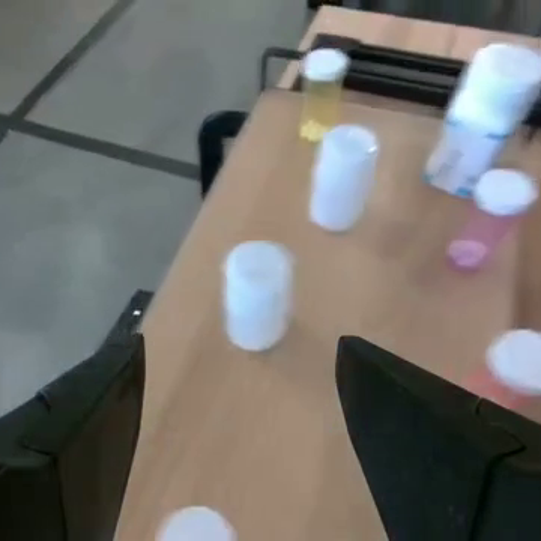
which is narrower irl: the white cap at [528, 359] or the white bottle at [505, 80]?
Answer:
white cap
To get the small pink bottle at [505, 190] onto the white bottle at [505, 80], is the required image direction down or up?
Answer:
up
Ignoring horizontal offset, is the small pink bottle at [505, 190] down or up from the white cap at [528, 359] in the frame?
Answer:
up
